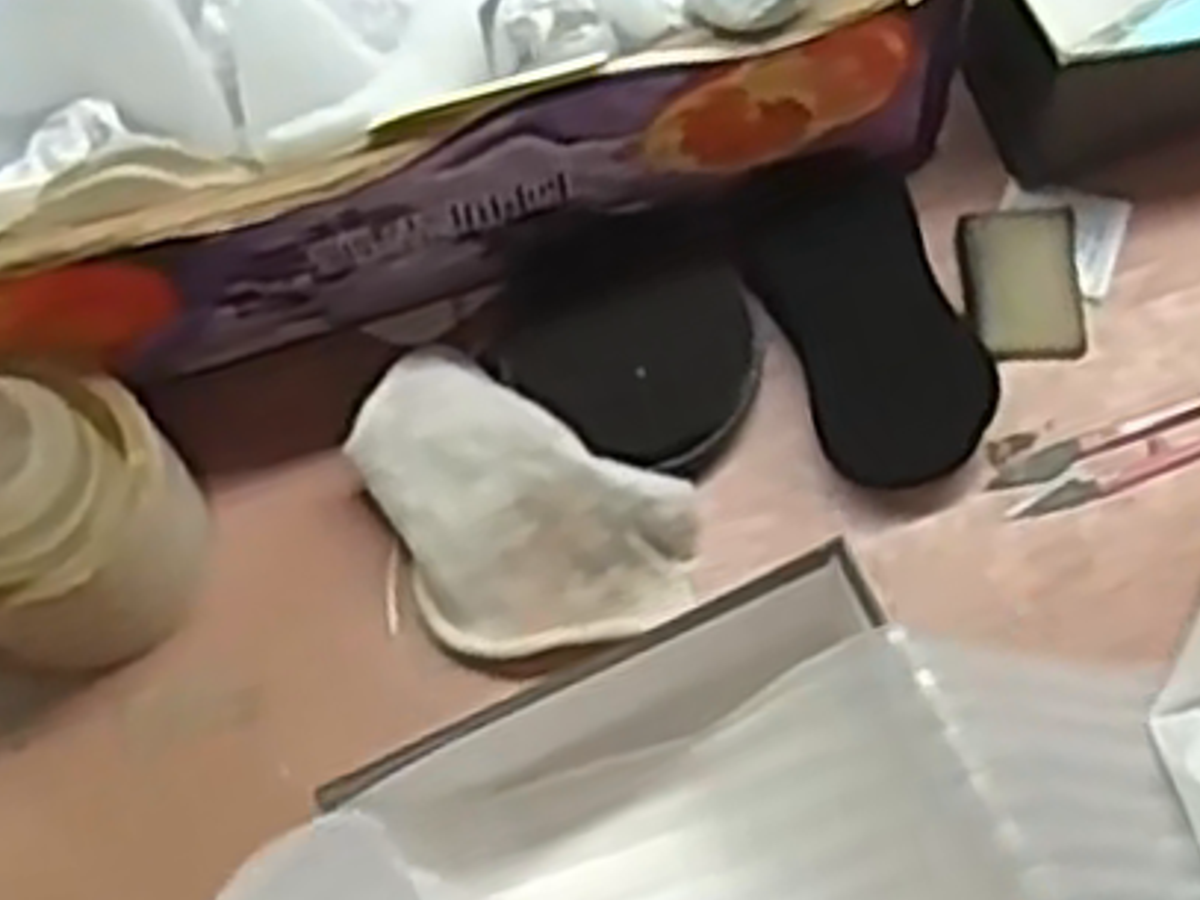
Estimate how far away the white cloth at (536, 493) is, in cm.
66.6
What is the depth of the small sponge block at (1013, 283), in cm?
72.8
